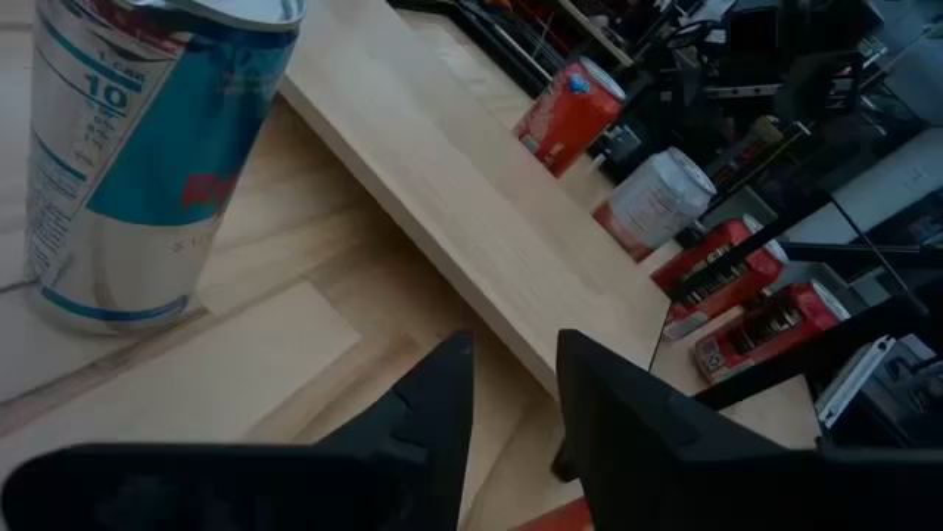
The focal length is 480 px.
From the fingertips, the distance to the red can at x=803, y=310 comes to 0.390 meters.
The horizontal and vertical correction to target the canned beverage at x=578, y=108 is 0.076 meters to the right and 0.046 meters up.
The approach-axis offset between the TCP and the canned beverage at x=578, y=108 is 0.329 meters.
